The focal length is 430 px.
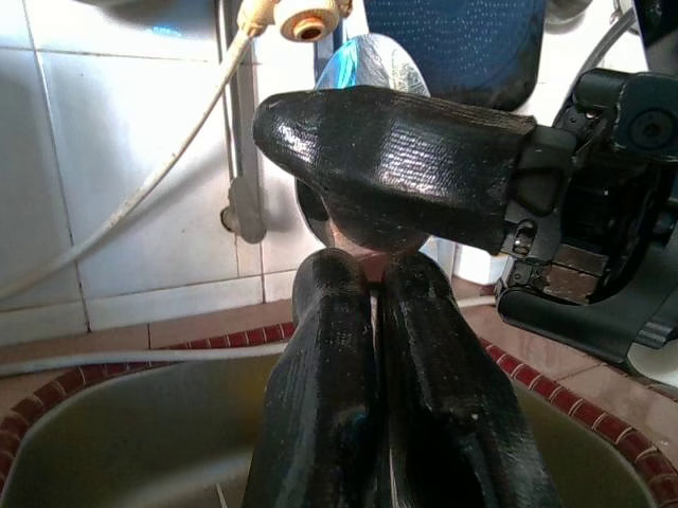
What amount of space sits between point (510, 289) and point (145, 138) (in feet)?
1.402

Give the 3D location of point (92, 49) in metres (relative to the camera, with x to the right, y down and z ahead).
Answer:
(-0.231, -0.195, 0.399)

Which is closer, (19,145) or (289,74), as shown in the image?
(19,145)

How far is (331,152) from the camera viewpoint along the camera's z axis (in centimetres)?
9.4

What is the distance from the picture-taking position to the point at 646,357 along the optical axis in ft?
0.307

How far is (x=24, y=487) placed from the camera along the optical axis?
0.309 meters

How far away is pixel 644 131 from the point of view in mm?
77

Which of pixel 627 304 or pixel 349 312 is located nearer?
pixel 349 312

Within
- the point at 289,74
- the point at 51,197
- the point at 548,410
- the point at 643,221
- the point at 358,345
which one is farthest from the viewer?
the point at 289,74

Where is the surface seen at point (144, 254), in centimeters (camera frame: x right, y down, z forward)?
(-20.9, -0.1, 46.2)

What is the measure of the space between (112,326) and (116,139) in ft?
0.660

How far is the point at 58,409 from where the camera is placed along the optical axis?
35.8cm

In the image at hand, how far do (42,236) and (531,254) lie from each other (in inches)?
18.37

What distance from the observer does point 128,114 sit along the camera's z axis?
0.423 m

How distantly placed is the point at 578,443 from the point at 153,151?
477 millimetres

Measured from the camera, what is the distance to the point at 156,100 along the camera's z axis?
1.409 ft

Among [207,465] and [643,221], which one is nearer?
[643,221]

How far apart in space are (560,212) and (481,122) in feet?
0.078

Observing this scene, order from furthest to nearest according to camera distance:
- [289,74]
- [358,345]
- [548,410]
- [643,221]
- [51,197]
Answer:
[289,74]
[51,197]
[548,410]
[643,221]
[358,345]

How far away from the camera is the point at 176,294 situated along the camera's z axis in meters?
0.487

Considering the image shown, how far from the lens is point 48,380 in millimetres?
378

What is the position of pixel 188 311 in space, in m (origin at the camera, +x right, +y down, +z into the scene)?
(-0.175, 0.066, 0.498)
